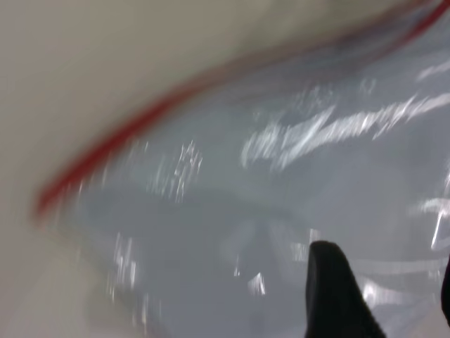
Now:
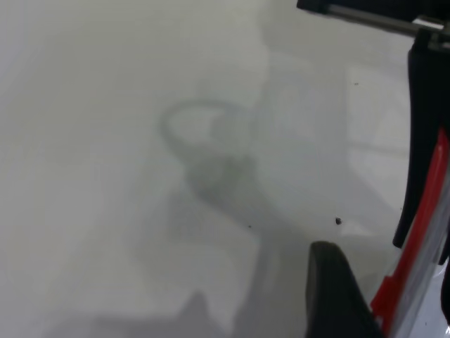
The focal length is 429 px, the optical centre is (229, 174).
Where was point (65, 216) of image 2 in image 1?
[181, 51]
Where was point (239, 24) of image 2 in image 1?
out of view
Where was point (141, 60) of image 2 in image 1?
out of view
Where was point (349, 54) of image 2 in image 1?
out of view
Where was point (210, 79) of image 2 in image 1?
out of view
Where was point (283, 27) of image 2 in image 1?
out of view
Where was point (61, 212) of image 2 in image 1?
[178, 47]
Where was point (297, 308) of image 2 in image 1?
on the gripper
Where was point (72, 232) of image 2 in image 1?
[186, 64]
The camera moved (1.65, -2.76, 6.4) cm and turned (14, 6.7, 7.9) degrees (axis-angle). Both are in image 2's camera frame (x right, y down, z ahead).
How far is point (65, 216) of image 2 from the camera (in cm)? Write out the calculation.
Match in image 1: (181, 51)
Lens distortion: small
With the camera's turn undone = (181, 51) rotated by (-14, -6.7, -7.9) degrees = (123, 168)
Disparity in x = 123 - 65 = 58 px
Pixels from centre = 123 - 229 = -106 px
Depth = (focal length · move right - pixels from centre · move ahead) / disparity = (429 · 1.65 - (-106) · 6.4) / 58 = (707.85 - (-678.4)) / 58 = 1386.25 / 58 = 23.9 cm
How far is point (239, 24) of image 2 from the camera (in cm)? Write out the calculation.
Match in image 1: out of view, so can't triangulate
Depth ≈ 33.4 cm
